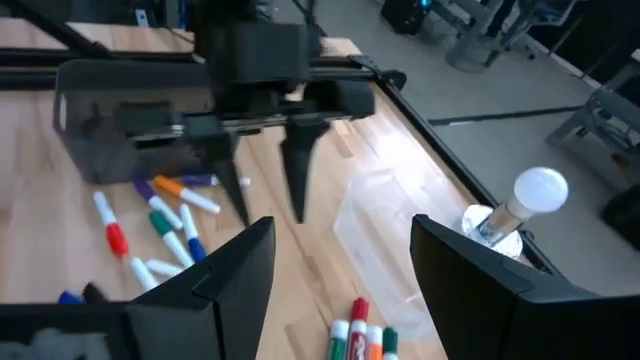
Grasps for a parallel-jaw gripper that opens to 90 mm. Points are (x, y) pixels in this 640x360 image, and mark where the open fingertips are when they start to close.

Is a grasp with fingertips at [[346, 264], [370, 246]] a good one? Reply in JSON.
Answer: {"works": true}

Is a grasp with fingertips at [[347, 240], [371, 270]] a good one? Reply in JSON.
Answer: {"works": false, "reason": "too_narrow"}

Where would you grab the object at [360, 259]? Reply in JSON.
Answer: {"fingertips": [[348, 273], [377, 251]]}

